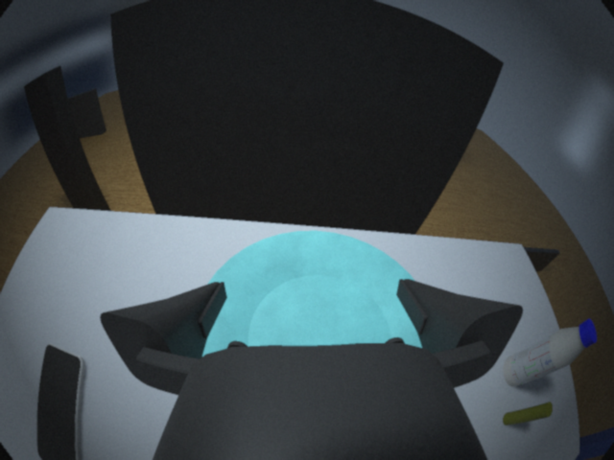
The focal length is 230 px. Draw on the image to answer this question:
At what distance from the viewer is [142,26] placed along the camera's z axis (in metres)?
0.299

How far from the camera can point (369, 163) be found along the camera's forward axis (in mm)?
644

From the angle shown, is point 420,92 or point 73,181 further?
point 73,181

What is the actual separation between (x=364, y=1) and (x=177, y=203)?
82.9 centimetres

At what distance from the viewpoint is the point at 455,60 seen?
38.9cm

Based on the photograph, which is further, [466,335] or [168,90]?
[168,90]

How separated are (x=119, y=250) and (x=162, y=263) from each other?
0.257ft

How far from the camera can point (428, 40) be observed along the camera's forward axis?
0.365 m

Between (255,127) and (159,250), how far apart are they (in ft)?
1.392

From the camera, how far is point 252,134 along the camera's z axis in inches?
22.47

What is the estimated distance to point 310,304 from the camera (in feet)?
0.777

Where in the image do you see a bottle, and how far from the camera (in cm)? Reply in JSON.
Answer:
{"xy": [530, 356], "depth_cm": 15.7}

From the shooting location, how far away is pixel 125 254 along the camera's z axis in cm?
24.0

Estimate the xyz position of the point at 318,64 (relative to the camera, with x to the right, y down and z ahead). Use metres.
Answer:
(0.025, -0.378, 0.436)

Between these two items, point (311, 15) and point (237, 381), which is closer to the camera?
point (237, 381)

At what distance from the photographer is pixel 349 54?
1.360ft

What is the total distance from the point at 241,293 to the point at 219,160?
20.32 inches

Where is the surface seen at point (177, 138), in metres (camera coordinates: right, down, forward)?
(-0.372, -0.262, 0.557)
